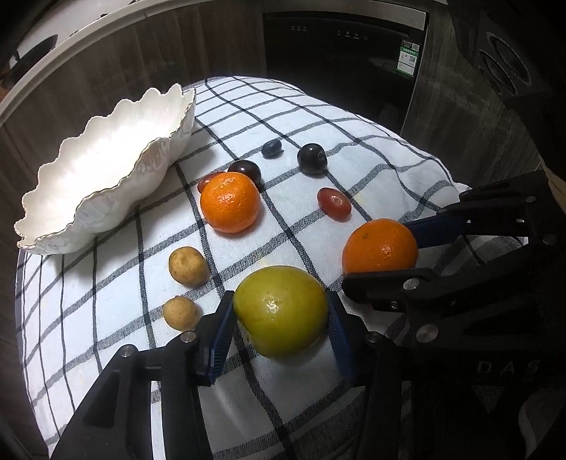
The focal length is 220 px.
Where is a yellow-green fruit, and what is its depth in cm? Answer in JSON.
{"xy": [279, 304], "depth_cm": 8.7}
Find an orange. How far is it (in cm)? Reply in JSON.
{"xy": [382, 245], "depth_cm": 10.7}
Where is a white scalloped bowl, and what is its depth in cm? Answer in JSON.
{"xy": [105, 170], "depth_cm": 22.5}
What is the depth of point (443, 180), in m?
0.144
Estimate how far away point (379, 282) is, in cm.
9.1
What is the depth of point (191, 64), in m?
0.516
